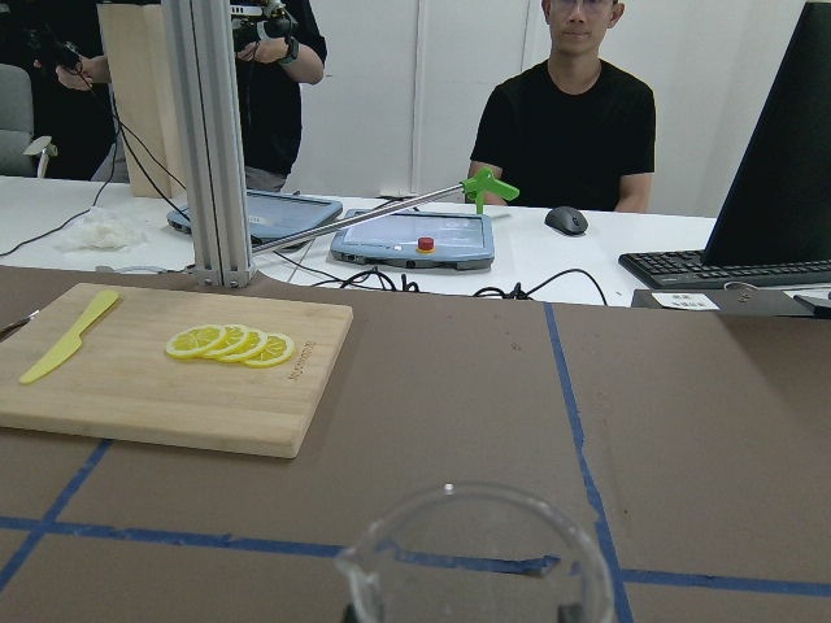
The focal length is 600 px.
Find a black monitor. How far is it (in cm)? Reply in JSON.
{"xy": [774, 217], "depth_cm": 76.3}
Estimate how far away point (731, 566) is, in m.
0.41
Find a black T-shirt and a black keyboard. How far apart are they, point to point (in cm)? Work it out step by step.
Black T-shirt: pixel (564, 148), depth ≈ 160.8 cm
Black keyboard: pixel (670, 269), depth ≈ 106.9 cm
Offset across the image ≈ 36.4 cm
Depth offset = 160.8 - 106.9 = 53.9 cm
Total distance = sqrt(offset across the image^2 + depth offset^2) = sqrt(36.4^2 + 53.9^2) = 65.0 cm
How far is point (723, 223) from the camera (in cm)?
75.3
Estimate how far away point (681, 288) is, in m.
1.02
